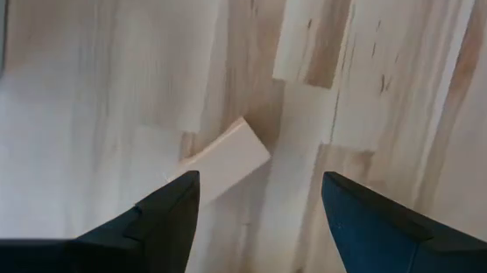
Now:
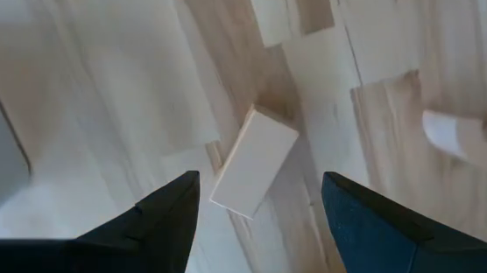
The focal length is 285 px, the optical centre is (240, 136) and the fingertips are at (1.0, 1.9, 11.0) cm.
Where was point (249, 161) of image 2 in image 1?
[219, 162]
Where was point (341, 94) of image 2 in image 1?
[312, 143]
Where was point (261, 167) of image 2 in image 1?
[226, 171]
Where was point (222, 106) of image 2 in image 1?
[214, 107]
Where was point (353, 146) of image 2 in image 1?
[302, 190]
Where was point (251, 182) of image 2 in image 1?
[212, 181]
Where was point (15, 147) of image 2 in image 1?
[0, 44]
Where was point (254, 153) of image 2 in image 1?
[226, 157]
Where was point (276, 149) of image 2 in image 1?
[245, 163]
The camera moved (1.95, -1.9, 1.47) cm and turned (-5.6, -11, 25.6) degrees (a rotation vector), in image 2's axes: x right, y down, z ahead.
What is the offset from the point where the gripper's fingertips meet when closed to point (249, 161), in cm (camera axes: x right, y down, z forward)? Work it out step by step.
In image 1: (219, 162)
Lens distortion: small
Corrected for the turn = (219, 162) rotated by (5.6, 11, -25.6) degrees = (279, 129)
Parallax in y = 129 - 161 = -32 px
Pixels from centre = 129 - 136 = -7 px
Depth = (focal length × move down - pixels from centre × move ahead) / parallax = (285 × (-1.9) - (-7) × 1.47) / (-32) = (-541.5 - (-10.29)) / (-32) = -531.21 / (-32) = 16.6 cm
Right of the camera = (x - centre x) × depth / focal length = (249 - 240) × 16.6 / 285 = 0.5 cm
Down from the camera = (y - centre y) × depth / focal length = (161 - 136) × 16.6 / 285 = 1.5 cm
From the fingertips = (right, down, depth) - fingertips = (0.5, 1.5, 16.6) - (1.0, 1.9, 11.0) = (-0.5, -0.4, 5.6) cm
Would closing now pinch that exact spot? no
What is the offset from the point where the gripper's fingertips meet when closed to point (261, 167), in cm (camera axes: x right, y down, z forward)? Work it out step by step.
In image 1: (226, 171)
Lens distortion: small
Corrected for the turn = (226, 171) rotated by (5.6, 11, -25.6) degrees = (290, 135)
Parallax in y = 135 - 167 = -32 px
Pixels from centre = 135 - 136 = -1 px
Depth = (focal length × move down - pixels from centre × move ahead) / parallax = (285 × (-1.9) - (-1) × 1.47) / (-32) = (-541.5 - (-1.47)) / (-32) = -540.03 / (-32) = 16.9 cm
Right of the camera = (x - centre x) × depth / focal length = (261 - 240) × 16.9 / 285 = 1.2 cm
Down from the camera = (y - centre y) × depth / focal length = (167 - 136) × 16.9 / 285 = 1.8 cm
From the fingertips = (right, down, depth) - fingertips = (1.2, 1.8, 16.9) - (1.0, 1.9, 11.0) = (0.2, -0.1, 5.9) cm
Would closing now pinch that exact spot? no
